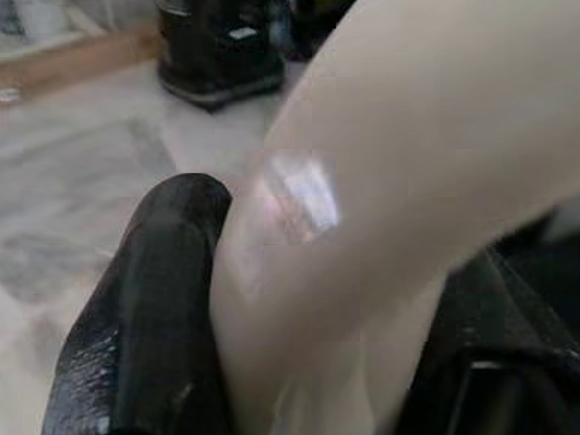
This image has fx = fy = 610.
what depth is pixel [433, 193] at 0.063m
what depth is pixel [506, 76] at 0.057m
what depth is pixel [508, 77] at 0.057m
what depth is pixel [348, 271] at 0.068m
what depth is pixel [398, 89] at 0.063m
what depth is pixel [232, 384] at 0.063m
